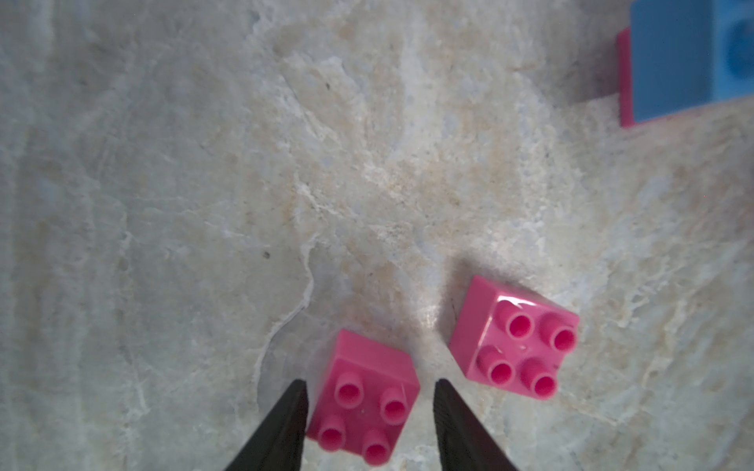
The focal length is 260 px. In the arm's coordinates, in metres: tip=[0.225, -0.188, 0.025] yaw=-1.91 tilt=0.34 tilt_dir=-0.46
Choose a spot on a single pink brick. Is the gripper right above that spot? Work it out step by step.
Single pink brick: pixel (362, 404)
Going straight down, the gripper lands at: (371, 388)
Error right in the picture ~ -0.003 m
Error up in the picture ~ 0.001 m
Picture right, in the arm's axes = (cos(yaw), sin(yaw)) = (cos(-1.91), sin(-1.91)) = (-0.333, -0.943)
Picture up, in the arm's axes = (-sin(yaw), cos(yaw)) = (0.943, -0.333)
Move = error right * picture right + error up * picture up = -0.003 * (-0.333, -0.943) + 0.001 * (0.943, -0.333) = (0.002, 0.002) m
Goal = tip + move = (0.225, -0.188) + (0.002, 0.002) = (0.227, -0.186) m
Distance to move = sqrt(0.002**2 + 0.002**2) = 0.003 m
Lined up (within 0.02 m)? 0.003 < 0.02, so yes
